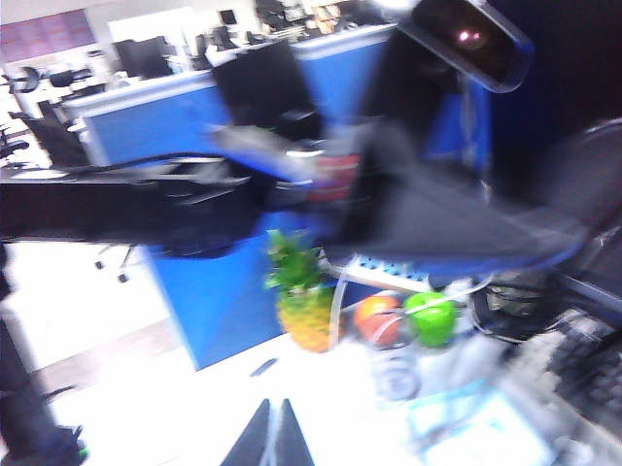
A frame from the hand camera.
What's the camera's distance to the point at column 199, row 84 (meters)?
0.595 meters.

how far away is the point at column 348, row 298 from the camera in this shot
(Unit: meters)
0.775 meters.

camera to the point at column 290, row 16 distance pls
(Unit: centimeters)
446.0 centimeters.

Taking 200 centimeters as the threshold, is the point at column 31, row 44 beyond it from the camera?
Yes.

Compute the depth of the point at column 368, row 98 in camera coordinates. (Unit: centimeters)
19.3 centimeters.

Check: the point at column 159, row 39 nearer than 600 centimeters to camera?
Yes.

